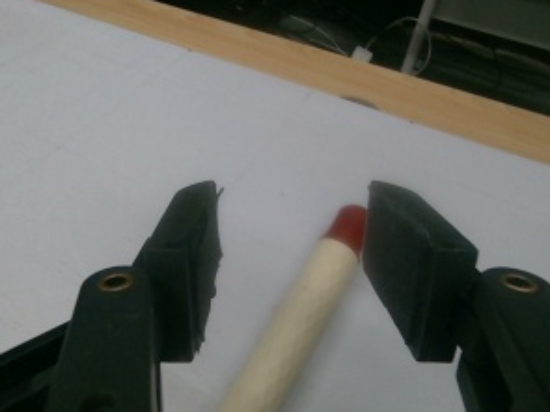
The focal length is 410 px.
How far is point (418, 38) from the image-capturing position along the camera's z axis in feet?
4.591

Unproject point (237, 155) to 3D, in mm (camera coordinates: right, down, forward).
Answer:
(-25, -34, 271)

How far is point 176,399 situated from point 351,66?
12.84 inches

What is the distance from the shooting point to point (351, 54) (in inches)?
64.16

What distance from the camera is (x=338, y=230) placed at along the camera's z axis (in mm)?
205

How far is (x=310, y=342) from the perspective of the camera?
6.93 inches

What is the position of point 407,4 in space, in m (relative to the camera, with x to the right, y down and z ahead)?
(0.473, -0.721, 1.455)

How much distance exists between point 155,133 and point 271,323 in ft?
0.547

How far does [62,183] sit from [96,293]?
207mm

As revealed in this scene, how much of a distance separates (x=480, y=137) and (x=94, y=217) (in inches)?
11.40

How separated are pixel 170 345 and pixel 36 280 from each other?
0.531ft

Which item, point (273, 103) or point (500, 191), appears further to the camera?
point (273, 103)

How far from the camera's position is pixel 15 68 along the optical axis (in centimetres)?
32.4

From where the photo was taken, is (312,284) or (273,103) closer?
(312,284)

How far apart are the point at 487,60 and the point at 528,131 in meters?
1.593

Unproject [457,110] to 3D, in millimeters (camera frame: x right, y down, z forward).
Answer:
(155, -81, 349)

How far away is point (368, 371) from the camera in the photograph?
0.184 m

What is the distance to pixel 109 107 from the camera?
29.7 centimetres

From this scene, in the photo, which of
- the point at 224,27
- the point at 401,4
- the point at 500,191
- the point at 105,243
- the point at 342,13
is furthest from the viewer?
the point at 342,13

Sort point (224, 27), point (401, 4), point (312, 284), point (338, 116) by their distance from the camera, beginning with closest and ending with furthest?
point (312, 284) < point (338, 116) < point (224, 27) < point (401, 4)

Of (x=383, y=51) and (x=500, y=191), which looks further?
(x=383, y=51)

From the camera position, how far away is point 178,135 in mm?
280

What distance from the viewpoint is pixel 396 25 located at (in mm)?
1521
